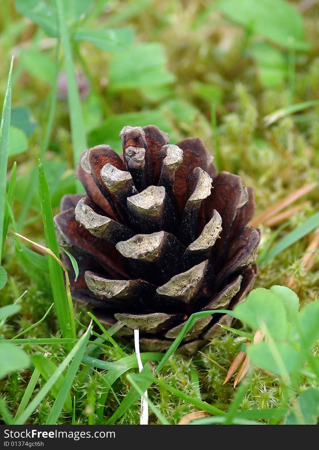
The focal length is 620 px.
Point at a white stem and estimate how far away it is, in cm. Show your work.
Position in the image: (140, 368)
Edge pixels: (135, 329), (145, 424)
Apparent size = √((145 - 135)² + (424 - 329)²) = 96 px
Actual size ≈ 2.0 cm
Distance from the camera = focal length × actual size / apparent size = 620 × 2.0 / 96 = 12.9 cm
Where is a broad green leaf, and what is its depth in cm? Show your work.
Position in the image: (120, 122)
Edge pixels: (88, 138), (163, 114)
Apparent size = √((163 - 88)² + (138 - 114)²) = 79 px
Actual size ≈ 2.4 cm
Distance from the camera = focal length × actual size / apparent size = 620 × 2.4 / 79 = 18.8 cm
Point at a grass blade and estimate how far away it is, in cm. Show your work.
Position in the image: (44, 144)
Edge pixels: (19, 229), (58, 43)
Apparent size = √((58 - 19)² + (229 - 43)²) = 190 px
Actual size ≈ 5.1 cm
Distance from the camera = focal length × actual size / apparent size = 620 × 5.1 / 190 = 16.6 cm
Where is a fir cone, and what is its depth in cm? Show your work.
Position in the image: (159, 238)
Edge pixels: (121, 132), (198, 346)
Apparent size = √((198 - 121)² + (346 - 132)²) = 227 px
Actual size ≈ 5.1 cm
Distance from the camera = focal length × actual size / apparent size = 620 × 5.1 / 227 = 13.9 cm
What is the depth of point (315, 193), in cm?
18.1
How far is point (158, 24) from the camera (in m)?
0.24
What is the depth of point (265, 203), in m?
0.18
